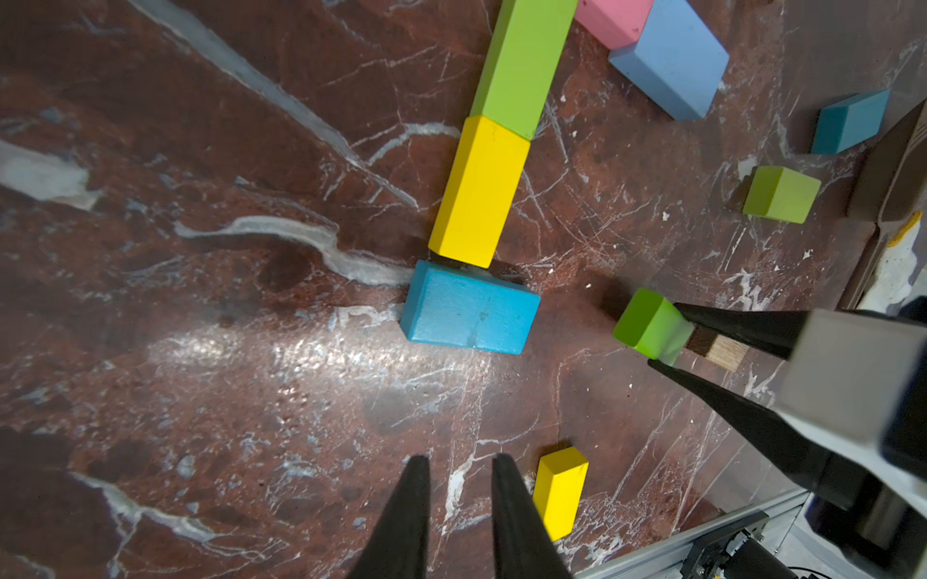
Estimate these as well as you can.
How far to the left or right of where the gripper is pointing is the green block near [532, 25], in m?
Looks like 0.025 m right.
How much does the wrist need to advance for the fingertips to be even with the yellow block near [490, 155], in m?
0.069 m along the approach axis.
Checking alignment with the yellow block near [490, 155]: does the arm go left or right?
Right for the yellow block near [490, 155].
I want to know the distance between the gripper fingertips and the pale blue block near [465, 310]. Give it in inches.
It measures 2.3 in.
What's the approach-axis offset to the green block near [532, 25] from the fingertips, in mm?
80 mm forward.
